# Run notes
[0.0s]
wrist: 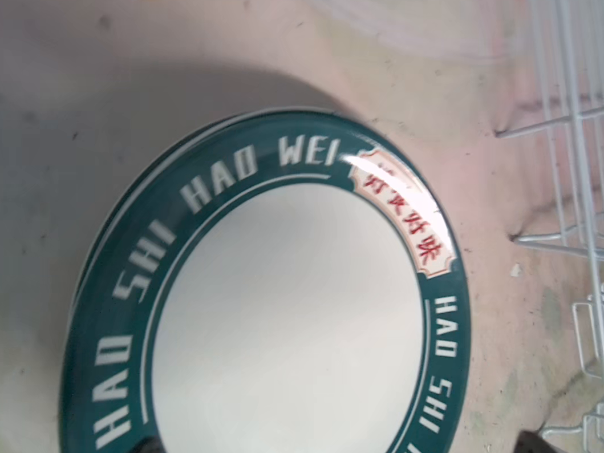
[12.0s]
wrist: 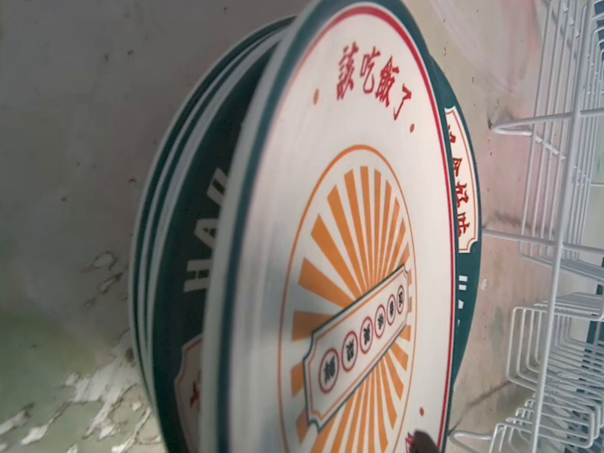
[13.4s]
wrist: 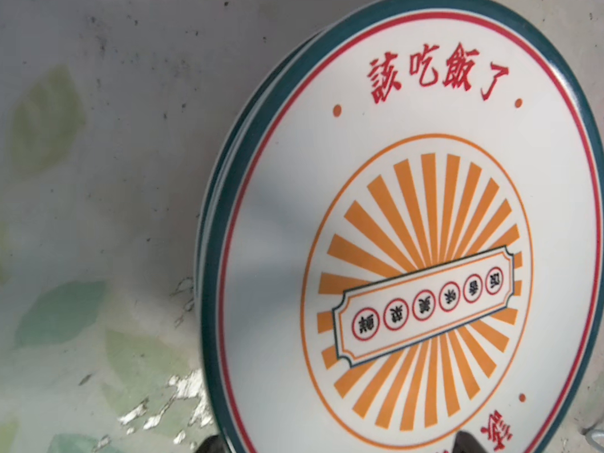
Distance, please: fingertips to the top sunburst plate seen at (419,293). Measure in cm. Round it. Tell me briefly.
Estimated at 7 cm.
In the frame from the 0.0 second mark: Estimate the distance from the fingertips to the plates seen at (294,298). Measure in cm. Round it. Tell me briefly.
9 cm, roughly.
